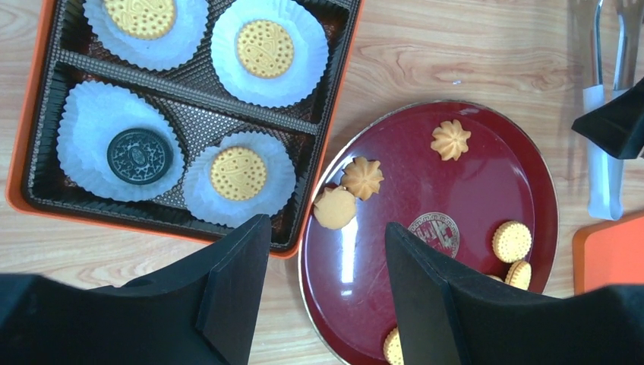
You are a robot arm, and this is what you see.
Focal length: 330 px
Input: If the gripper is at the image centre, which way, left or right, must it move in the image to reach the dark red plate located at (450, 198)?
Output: right
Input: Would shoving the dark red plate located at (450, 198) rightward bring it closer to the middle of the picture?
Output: no
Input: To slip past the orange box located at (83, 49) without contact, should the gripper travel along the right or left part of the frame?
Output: right
